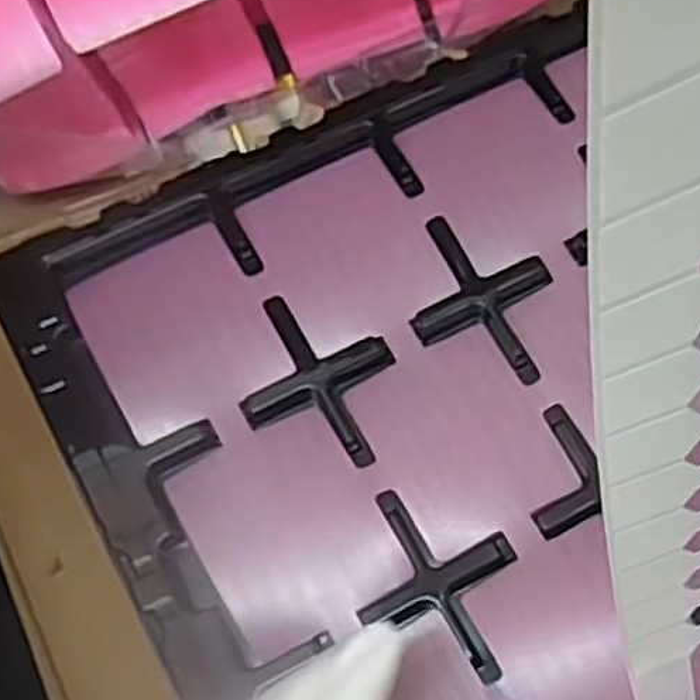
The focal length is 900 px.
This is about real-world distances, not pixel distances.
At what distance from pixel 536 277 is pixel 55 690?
11.68 inches

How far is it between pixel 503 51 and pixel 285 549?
10.09 inches

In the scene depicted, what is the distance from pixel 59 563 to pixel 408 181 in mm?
249

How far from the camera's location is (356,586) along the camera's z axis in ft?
1.183

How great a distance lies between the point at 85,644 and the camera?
443 mm

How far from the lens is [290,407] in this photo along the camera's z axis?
40.0 centimetres

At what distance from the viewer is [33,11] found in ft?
1.483

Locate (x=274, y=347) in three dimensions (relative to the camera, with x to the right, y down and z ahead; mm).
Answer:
(-31, 1, 412)

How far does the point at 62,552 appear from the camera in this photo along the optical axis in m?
0.462

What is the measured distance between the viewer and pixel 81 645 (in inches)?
17.44

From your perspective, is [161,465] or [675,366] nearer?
[675,366]

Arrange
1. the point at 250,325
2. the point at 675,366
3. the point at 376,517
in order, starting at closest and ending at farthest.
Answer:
the point at 675,366 < the point at 376,517 < the point at 250,325

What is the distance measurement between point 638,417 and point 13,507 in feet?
1.238

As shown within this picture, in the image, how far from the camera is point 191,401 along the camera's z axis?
0.403m

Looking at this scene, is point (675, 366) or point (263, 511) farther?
point (263, 511)

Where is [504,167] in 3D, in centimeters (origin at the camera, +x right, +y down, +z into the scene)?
(7.5, -8.5, 44.0)

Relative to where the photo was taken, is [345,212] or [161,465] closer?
[161,465]

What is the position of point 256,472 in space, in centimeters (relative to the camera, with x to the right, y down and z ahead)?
(-3.8, 5.2, 38.6)

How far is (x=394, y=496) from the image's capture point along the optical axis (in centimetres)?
37.5

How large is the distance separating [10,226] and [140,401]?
0.610ft

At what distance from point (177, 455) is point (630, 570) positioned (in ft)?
0.735

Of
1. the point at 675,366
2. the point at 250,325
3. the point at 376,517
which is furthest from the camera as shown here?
the point at 250,325

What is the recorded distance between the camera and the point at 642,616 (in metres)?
0.238
